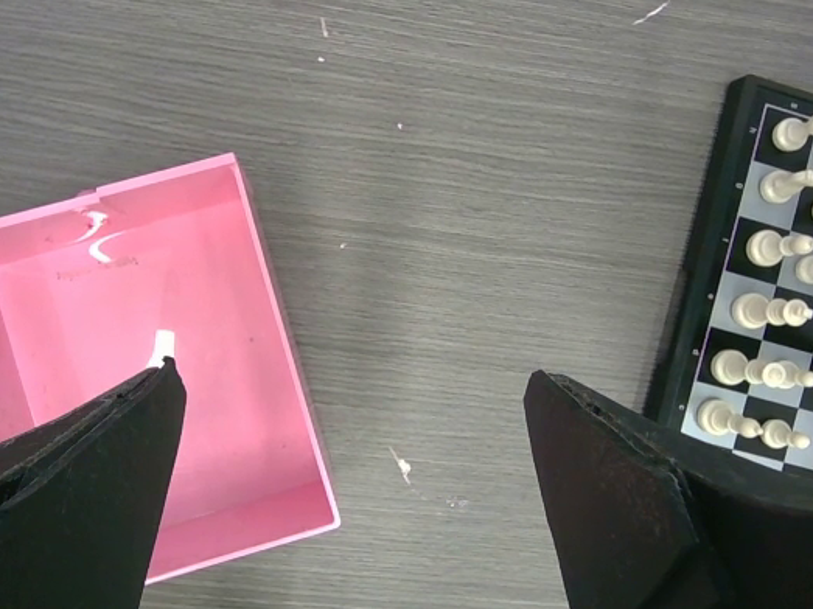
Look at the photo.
How far must I translate sideways so my jaws align with the board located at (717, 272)? right: 19.4cm
Distance, please: fingertips to the pink box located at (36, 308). 24.3cm
Report fingertip-to-white pawn located at (793, 132) range. 31.6cm
How much distance separates the camera from the board? 33.2cm
